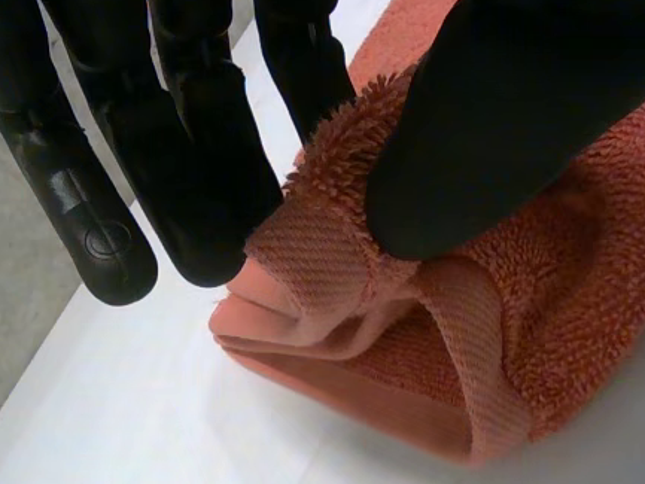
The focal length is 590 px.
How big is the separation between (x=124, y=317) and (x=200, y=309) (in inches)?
5.34

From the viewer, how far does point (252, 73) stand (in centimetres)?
57.4

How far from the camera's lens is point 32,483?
382 mm

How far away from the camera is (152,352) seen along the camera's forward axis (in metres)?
0.35

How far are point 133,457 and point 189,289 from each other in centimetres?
11.2

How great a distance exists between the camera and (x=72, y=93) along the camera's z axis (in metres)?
0.65

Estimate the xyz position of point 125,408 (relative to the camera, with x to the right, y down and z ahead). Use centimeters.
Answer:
(-11.8, 10.0, 33.4)

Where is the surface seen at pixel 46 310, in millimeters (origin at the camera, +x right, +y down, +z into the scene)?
(-316, 78, 642)

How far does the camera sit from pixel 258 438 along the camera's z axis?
223mm

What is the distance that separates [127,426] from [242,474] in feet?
0.43

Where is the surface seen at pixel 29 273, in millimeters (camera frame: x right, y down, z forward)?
(-331, 35, 631)

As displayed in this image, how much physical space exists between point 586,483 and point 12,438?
51.0 centimetres

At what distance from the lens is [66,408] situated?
16.61 inches

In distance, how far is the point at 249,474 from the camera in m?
0.21

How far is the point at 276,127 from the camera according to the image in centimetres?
42.0

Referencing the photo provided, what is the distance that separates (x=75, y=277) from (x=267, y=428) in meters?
0.51

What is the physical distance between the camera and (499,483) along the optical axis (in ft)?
0.47

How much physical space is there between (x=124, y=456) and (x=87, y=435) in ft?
0.24
